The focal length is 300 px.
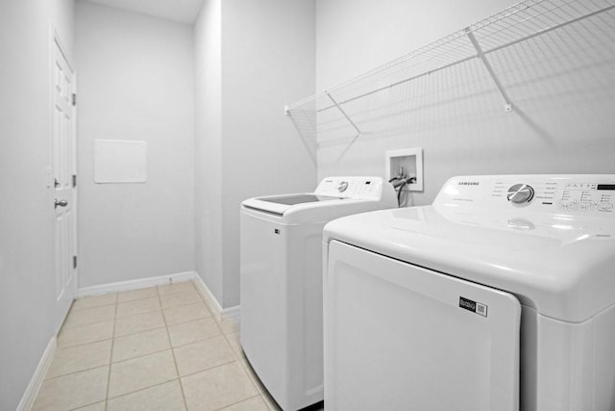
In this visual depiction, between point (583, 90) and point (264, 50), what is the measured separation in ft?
6.56

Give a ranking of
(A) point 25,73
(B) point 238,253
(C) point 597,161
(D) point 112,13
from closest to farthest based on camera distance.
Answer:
(C) point 597,161 → (A) point 25,73 → (B) point 238,253 → (D) point 112,13

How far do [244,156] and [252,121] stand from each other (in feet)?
0.91

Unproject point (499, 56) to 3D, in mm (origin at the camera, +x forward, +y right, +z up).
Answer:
(1297, 821, 638)

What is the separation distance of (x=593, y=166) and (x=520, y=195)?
0.26m

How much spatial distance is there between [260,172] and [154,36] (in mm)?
1862

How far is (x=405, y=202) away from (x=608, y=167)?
0.90 metres

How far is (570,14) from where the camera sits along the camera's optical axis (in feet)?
3.56

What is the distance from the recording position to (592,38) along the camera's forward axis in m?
1.04

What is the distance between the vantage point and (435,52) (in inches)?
59.4

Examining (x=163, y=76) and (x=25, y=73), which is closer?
(x=25, y=73)

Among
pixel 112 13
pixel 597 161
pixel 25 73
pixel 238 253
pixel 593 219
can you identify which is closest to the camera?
pixel 593 219

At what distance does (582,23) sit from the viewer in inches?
41.6

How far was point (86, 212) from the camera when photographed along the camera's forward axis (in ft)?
9.05

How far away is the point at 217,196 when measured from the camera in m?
2.33

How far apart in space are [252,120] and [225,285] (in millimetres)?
1271

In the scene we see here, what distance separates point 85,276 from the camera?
2.77 m

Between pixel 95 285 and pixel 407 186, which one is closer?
pixel 407 186

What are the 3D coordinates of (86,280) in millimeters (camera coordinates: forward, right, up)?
(2771, -2028, -686)

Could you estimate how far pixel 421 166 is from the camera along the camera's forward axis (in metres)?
1.65

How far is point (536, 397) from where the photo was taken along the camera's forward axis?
500 mm

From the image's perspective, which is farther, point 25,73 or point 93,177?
point 93,177

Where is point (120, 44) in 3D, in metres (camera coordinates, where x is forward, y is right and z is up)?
(2.80, -1.73, 1.49)
